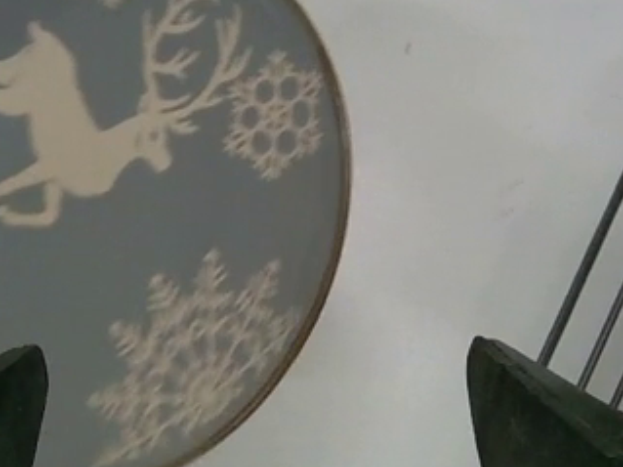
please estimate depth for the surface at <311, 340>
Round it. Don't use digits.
seventeen inches
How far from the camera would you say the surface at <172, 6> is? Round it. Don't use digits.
ten inches
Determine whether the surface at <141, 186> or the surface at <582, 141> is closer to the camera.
the surface at <141, 186>
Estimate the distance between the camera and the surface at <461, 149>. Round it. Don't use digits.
eighteen inches
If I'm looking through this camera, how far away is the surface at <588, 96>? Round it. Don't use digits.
seventeen inches
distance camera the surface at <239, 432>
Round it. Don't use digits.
seventeen inches
